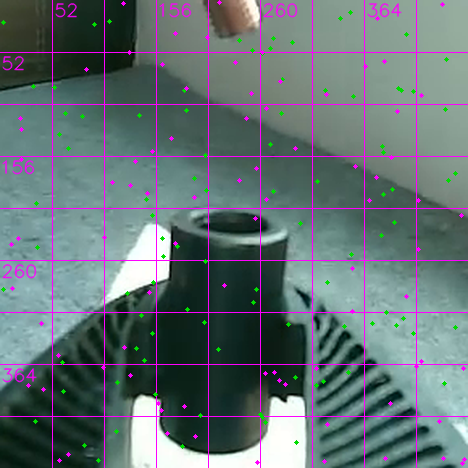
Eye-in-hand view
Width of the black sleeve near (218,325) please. Approx. 2.1 centimetres
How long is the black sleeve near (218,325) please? Approx. 3.8 centimetres
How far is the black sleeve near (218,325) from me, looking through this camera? Approx. 10.9 centimetres
